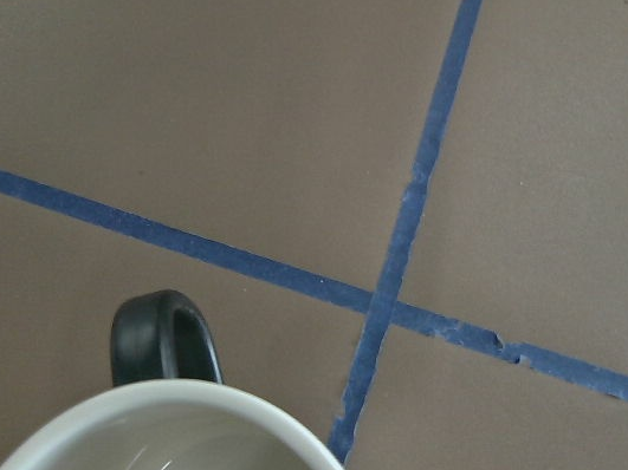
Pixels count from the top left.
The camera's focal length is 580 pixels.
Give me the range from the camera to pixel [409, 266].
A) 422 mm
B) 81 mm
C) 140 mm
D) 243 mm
D
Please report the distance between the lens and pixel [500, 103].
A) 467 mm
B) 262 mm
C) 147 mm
B
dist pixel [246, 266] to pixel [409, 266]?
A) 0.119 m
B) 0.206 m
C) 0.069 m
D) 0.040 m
C
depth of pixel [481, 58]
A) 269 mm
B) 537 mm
A
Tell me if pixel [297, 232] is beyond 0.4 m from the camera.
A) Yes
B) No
B
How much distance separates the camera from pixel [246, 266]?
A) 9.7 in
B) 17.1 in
A
